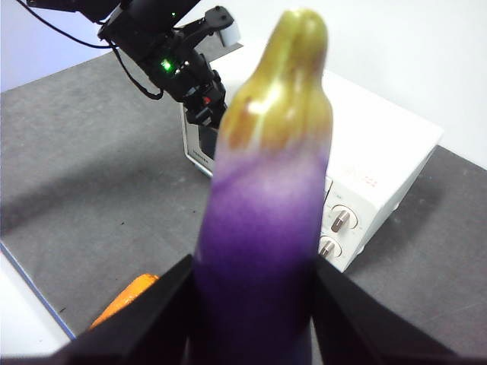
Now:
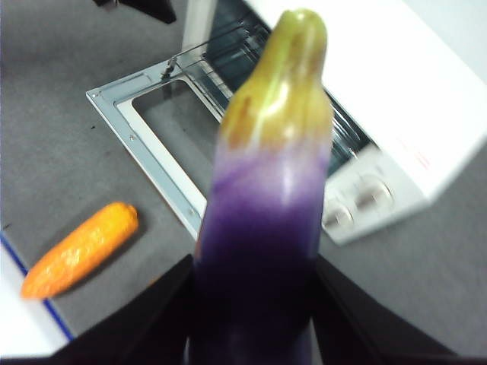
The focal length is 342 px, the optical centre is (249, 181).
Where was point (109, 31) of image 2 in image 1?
[129, 152]
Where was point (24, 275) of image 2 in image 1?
hidden
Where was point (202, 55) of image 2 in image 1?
[198, 151]
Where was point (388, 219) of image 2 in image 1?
[364, 238]
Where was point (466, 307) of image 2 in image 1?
out of view
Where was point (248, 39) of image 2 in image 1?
hidden
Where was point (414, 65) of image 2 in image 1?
[352, 117]
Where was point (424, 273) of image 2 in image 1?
[440, 294]
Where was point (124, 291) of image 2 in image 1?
hidden
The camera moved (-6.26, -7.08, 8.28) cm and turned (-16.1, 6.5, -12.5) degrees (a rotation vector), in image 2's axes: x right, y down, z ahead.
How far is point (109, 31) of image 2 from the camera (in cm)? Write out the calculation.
Match in image 1: (129, 152)
Lens distortion: small
Corrected for the turn = (129, 152) rotated by (16.1, -6.5, 12.5) degrees = (93, 12)
Parallax in y = 12 - 31 = -19 px
Pixels from centre = 12 - 181 = -169 px
Depth = (focal length × move down - pixels from centre × move ahead) / parallax = (342 × (-7.08) - (-169) × 8.28) / (-19) = (-2421.36 - (-1399.32)) / (-19) = -1022.04 / (-19) = 53.8 cm
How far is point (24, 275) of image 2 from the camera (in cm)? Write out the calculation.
Match in image 1: hidden, so can't triangulate
Estimated depth ≈ 37.6 cm
